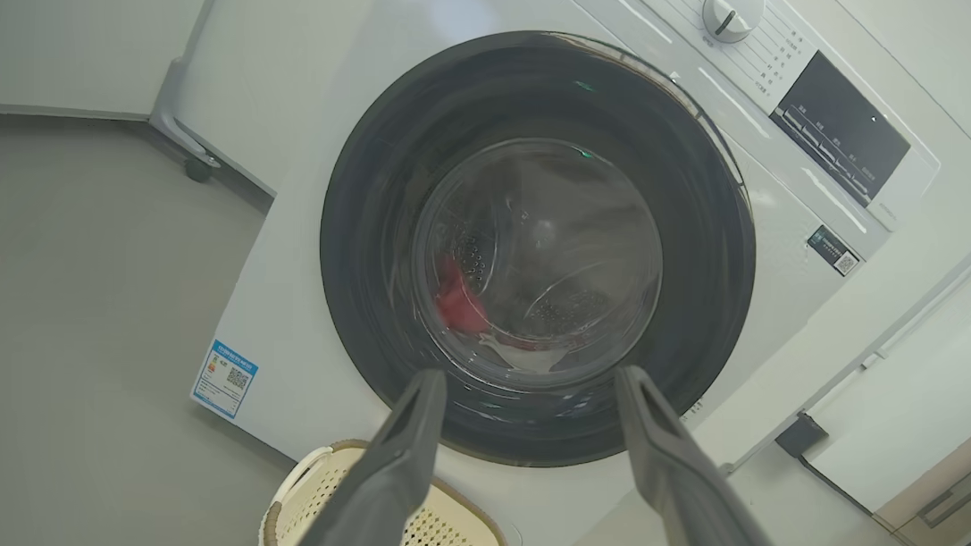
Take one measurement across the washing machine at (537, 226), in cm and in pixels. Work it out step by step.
Real size ≈ 55.8 cm
Edge pixels: (319, 109), (772, 353)
Size in the image = √((772 - 319)² + (353 - 109)²) = 515 px
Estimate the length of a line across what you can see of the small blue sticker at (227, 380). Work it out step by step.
Real size ≈ 6.5 cm
Edge pixels: (202, 368), (247, 390)
Size in the image = √((247 - 202)² + (390 - 368)²) = 50 px
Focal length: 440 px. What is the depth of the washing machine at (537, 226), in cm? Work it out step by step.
Distance from the camera = focal length × real size / size in the image = 440 × 55.8 / 515 = 47.7 cm
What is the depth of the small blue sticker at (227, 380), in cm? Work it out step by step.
Distance from the camera = focal length × real size / size in the image = 440 × 6.5 / 50 = 57.2 cm
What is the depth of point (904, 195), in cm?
43.6
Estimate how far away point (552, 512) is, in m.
0.595
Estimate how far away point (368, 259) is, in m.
0.475
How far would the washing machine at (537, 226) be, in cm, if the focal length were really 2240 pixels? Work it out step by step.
Distance from the camera = focal length × real size / size in the image = 2240 × 55.8 / 515 = 242.7 cm
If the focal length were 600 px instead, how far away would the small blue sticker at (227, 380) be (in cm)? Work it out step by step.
Distance from the camera = focal length × real size / size in the image = 600 × 6.5 / 50 = 78.0 cm
